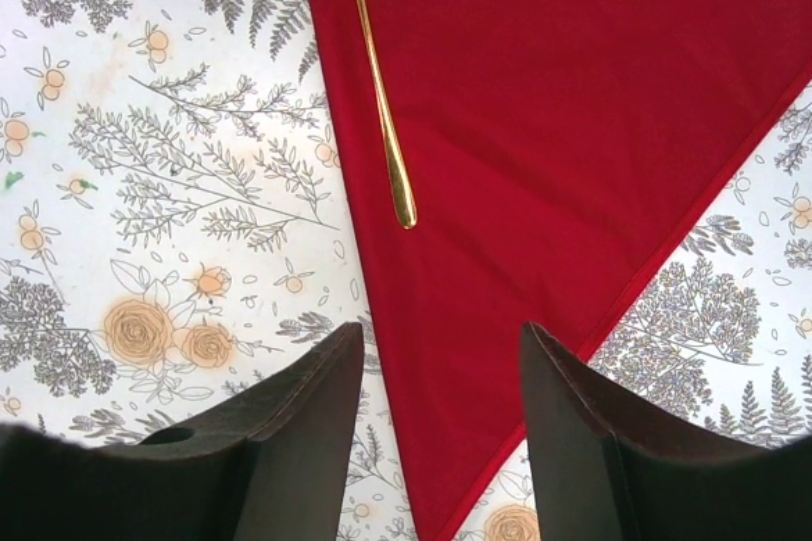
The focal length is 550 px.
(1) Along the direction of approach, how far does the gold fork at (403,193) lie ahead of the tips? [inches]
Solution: 5.7in.
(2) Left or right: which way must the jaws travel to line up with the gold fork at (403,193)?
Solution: Left.
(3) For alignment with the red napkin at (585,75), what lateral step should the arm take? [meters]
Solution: 0.076m right.
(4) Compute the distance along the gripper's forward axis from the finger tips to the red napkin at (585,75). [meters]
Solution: 0.186m.
